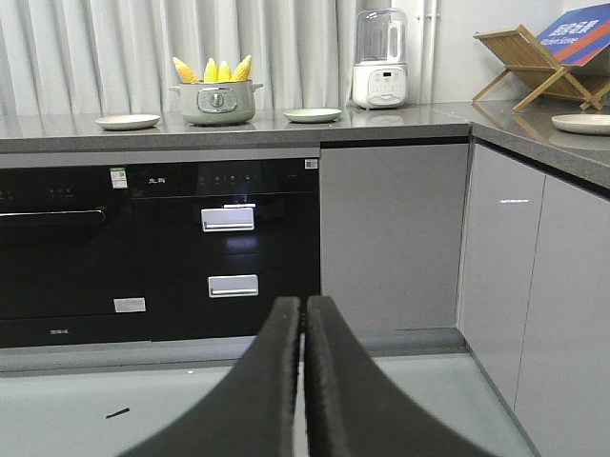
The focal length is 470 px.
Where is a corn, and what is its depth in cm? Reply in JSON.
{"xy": [187, 75], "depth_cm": 151.0}
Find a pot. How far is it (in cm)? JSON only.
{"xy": [208, 104], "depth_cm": 145.0}
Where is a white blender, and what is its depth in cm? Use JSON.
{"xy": [379, 59], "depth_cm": 183.2}
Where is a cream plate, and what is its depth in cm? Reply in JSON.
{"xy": [130, 121], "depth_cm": 147.3}
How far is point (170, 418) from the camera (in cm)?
142.1
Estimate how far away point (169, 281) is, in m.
1.556
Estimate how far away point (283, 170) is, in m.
1.453
